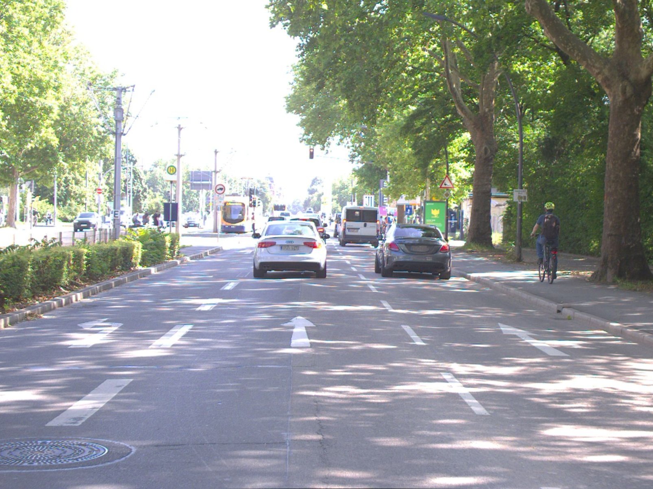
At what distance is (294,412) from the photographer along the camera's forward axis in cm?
1052

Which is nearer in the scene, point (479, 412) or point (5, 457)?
point (5, 457)

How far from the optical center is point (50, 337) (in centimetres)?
1705

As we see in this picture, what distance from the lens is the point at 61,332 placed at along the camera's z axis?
1777cm

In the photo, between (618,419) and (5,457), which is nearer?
(5,457)

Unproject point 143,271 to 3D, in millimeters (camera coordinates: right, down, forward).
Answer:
(-4378, 632, 33393)

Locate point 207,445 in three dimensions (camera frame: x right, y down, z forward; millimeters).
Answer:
(-758, 1274, 8936)

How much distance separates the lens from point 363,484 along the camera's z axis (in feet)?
25.6

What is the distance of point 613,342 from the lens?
1789cm

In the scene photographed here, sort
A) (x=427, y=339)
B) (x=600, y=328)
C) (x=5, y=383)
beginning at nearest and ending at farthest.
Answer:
(x=5, y=383), (x=427, y=339), (x=600, y=328)

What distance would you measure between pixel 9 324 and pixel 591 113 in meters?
25.5

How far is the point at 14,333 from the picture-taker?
710 inches

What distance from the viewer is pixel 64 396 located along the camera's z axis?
1154 cm

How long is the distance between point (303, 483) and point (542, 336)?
10667 millimetres

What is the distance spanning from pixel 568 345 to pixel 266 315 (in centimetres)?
523

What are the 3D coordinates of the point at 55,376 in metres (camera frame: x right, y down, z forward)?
(-2.51, 1.22, 12.99)

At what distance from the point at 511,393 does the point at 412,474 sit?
4265 millimetres

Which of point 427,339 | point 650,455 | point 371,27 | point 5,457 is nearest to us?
point 5,457

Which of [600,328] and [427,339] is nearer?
[427,339]

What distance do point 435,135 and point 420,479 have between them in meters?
63.0

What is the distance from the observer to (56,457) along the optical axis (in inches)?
335

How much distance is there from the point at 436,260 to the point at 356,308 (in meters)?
13.7

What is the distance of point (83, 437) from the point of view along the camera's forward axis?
929 cm
